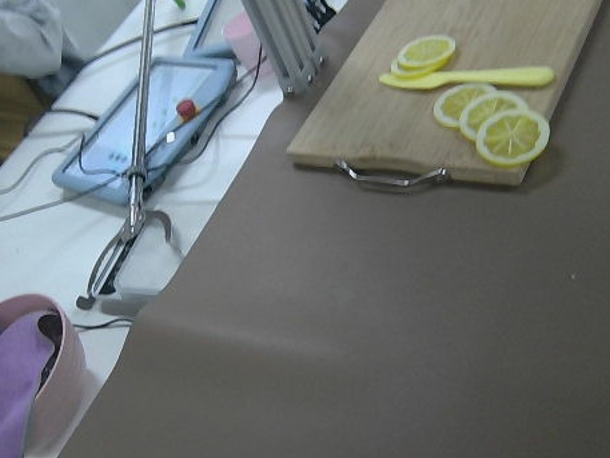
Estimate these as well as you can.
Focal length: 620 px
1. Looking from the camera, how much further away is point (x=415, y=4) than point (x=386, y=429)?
About 30.6 cm.
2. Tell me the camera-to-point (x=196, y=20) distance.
About 118.8 cm.
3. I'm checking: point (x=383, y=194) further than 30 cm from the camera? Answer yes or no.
Yes.
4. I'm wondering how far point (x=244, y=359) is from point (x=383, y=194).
About 19.8 cm.
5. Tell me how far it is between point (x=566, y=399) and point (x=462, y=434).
About 6.8 cm.
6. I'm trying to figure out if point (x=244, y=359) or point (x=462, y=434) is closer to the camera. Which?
Point (x=462, y=434).
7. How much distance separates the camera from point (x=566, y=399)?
About 40.1 cm.
